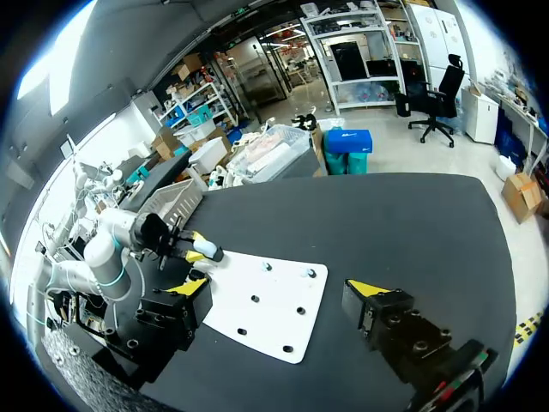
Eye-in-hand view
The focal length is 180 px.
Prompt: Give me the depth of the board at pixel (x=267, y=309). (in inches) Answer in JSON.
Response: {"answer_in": 10.1}

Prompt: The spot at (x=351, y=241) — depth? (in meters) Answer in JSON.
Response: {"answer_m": 0.286}

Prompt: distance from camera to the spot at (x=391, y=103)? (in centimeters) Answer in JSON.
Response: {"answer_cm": 199.7}

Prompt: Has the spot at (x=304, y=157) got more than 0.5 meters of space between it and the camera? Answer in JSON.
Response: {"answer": true}

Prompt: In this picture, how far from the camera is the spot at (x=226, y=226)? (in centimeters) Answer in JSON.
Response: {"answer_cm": 44.5}

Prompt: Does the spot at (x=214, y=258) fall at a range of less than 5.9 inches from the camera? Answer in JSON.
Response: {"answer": false}

